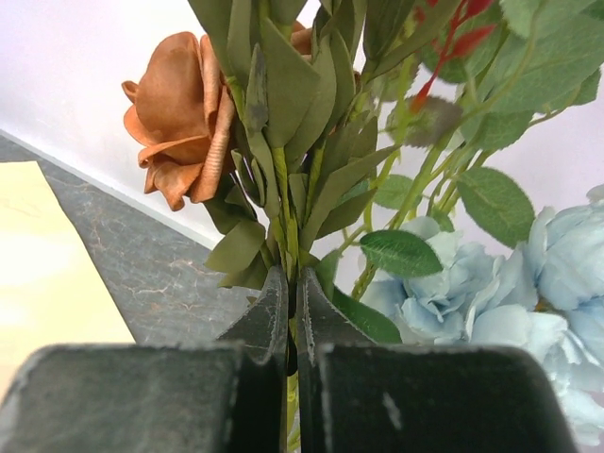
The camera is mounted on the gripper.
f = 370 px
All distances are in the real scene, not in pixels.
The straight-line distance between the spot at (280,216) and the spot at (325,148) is 2.6 centimetres.
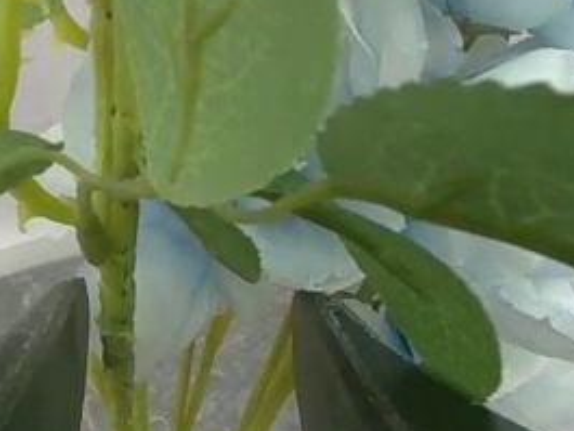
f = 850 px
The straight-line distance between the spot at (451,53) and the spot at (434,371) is 5.1 centimetres.
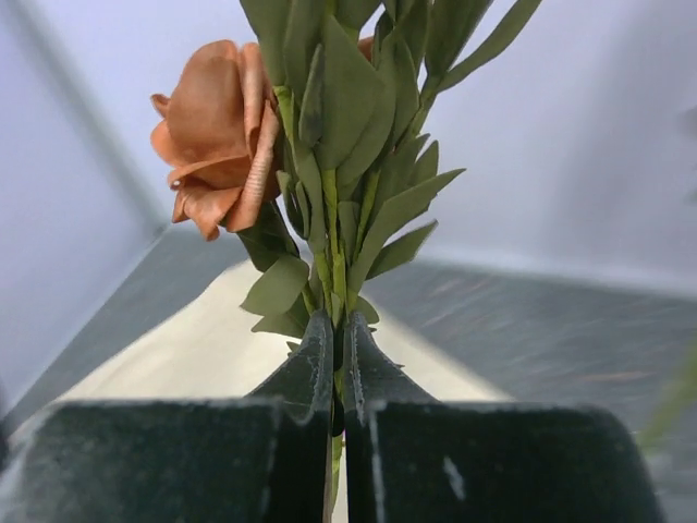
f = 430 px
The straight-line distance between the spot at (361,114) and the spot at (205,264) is 79.0 centimetres.
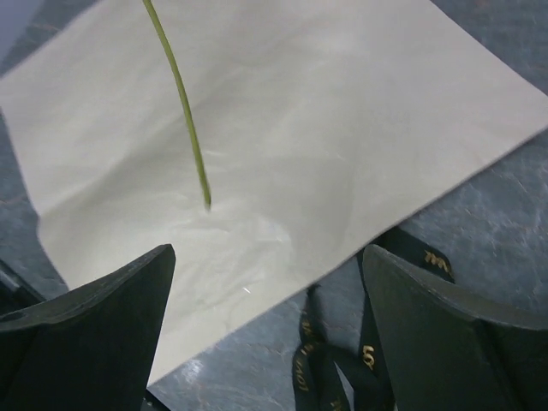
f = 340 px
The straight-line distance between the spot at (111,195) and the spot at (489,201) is 43.8 centimetres.
